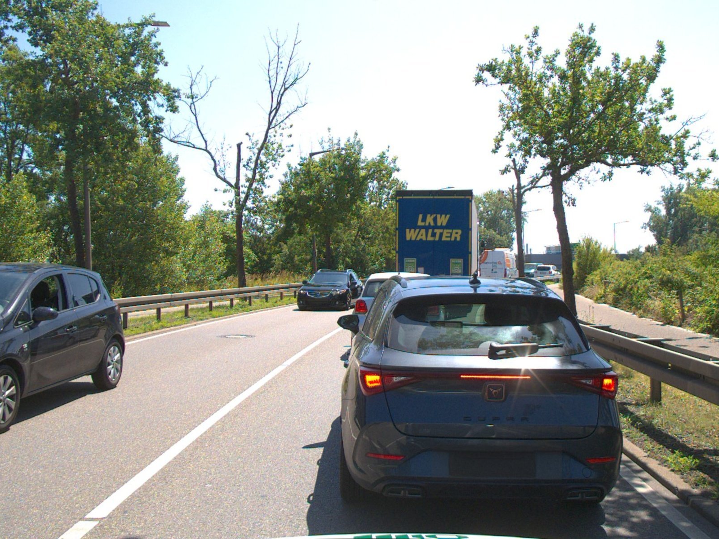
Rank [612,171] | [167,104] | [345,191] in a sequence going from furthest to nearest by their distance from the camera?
[345,191], [167,104], [612,171]

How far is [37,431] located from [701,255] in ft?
55.2

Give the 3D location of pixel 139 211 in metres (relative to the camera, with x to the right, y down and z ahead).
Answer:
(-8.71, -2.21, 28.90)

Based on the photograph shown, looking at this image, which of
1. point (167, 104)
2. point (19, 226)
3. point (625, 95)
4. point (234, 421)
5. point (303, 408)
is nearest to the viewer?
point (234, 421)

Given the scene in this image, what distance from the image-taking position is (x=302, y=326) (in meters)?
18.8

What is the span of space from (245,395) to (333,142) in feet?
107

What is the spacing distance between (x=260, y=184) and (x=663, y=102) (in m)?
16.2

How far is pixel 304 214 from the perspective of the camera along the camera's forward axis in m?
40.7

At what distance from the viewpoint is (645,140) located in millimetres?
13871

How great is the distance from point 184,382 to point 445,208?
15482 mm

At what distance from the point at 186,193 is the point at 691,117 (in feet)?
77.3

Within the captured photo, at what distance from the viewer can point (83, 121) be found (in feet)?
53.7

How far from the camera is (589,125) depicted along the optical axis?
13.8 metres

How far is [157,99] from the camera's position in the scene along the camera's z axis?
18256 mm

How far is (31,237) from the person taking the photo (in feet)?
83.1

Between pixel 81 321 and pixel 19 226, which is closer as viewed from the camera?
pixel 81 321

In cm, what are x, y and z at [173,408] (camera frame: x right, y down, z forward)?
(-202, 144, 791)

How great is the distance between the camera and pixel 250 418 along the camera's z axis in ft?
24.3

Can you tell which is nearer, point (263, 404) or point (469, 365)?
point (469, 365)

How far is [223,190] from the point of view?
90.0ft

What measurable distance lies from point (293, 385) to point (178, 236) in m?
21.1

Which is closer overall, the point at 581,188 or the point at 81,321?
the point at 81,321

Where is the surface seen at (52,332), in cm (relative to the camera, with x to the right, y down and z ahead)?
(-315, 61, 751)
